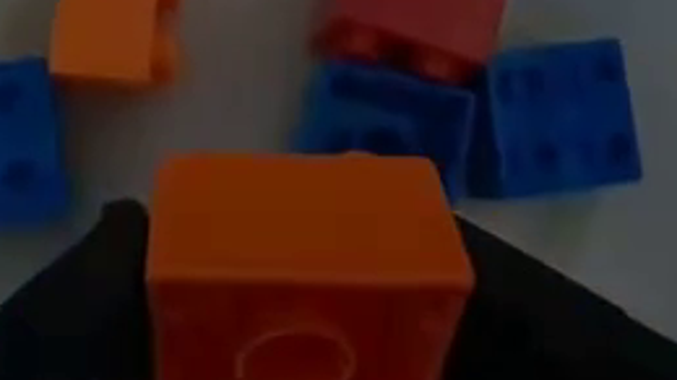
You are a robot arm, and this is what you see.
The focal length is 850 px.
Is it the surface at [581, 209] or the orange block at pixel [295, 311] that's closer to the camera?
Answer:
orange block at pixel [295, 311]
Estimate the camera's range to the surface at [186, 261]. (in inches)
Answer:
3.1
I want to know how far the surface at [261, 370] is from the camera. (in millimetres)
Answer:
86
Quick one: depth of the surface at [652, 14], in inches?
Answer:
8.4
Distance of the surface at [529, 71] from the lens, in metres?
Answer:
0.181
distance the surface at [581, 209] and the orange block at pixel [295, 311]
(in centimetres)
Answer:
14.1
